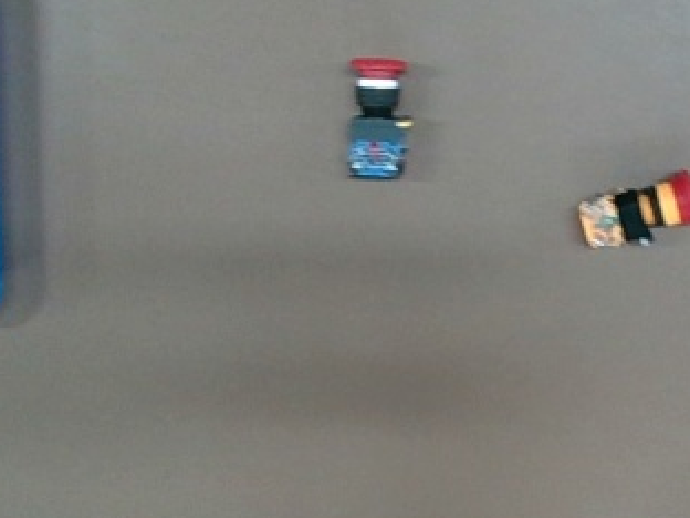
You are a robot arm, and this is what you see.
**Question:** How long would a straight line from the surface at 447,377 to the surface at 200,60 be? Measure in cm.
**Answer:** 28.2 cm.

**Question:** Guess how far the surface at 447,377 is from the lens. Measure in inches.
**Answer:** 24.3 in.

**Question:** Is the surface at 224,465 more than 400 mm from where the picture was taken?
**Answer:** Yes.

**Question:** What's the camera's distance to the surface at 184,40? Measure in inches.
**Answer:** 24.4 in.

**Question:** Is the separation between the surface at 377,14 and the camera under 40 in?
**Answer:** Yes.

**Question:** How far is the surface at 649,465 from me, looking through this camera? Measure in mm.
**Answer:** 594 mm.

